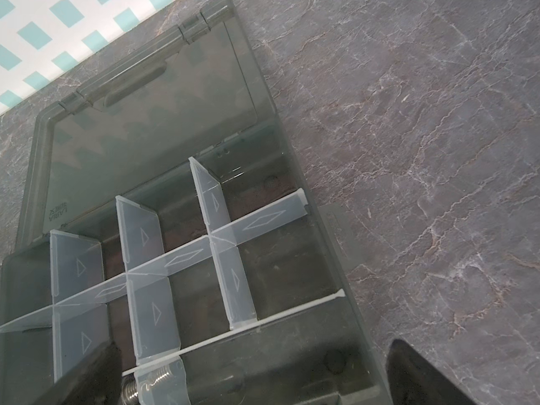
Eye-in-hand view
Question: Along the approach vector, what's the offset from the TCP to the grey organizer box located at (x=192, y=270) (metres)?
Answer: Looks like 0.143 m.

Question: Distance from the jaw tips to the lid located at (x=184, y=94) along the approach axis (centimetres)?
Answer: Still 28.1 cm.

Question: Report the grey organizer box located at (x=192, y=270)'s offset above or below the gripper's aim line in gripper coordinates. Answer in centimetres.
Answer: You'd move 8.1 cm down.

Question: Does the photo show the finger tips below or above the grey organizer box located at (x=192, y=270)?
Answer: In the photo, the finger tips are below the grey organizer box located at (x=192, y=270).

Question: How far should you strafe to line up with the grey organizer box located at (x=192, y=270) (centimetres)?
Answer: Approximately 5.4 cm left.

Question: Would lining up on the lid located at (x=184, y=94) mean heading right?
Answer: No.

